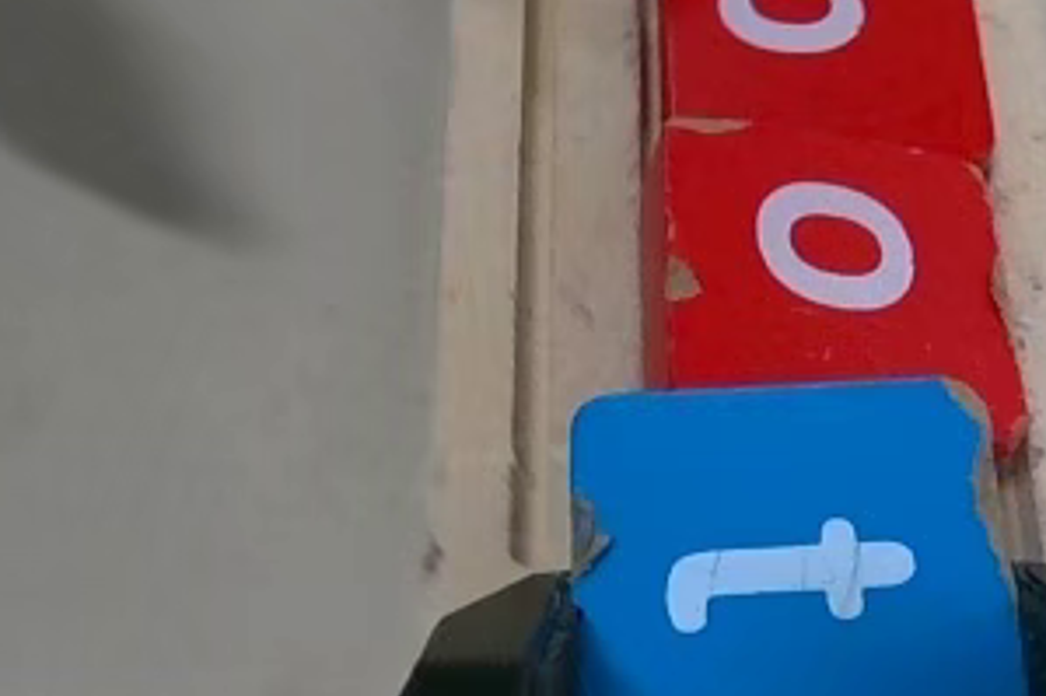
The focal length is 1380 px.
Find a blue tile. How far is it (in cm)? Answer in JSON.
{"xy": [792, 578], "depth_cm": 9.2}
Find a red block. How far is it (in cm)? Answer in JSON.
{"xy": [813, 19], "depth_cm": 12.5}
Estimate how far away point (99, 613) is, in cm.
11.1
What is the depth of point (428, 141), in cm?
13.3
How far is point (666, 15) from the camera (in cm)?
12.5
